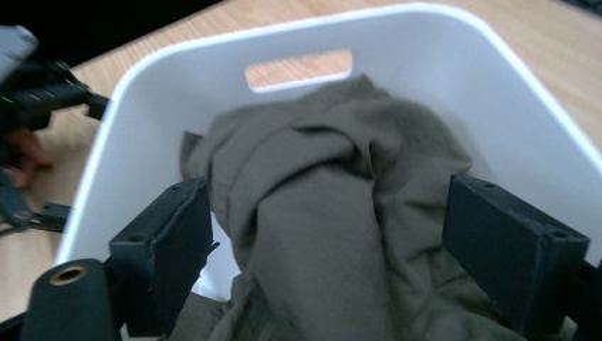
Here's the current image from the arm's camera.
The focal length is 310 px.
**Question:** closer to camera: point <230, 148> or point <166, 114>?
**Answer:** point <230, 148>

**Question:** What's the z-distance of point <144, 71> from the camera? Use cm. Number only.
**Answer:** 17.4

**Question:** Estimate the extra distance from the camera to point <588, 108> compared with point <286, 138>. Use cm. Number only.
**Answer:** 10.1

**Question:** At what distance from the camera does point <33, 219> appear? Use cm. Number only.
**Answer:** 19.0

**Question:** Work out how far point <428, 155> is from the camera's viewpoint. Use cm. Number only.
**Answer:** 14.8

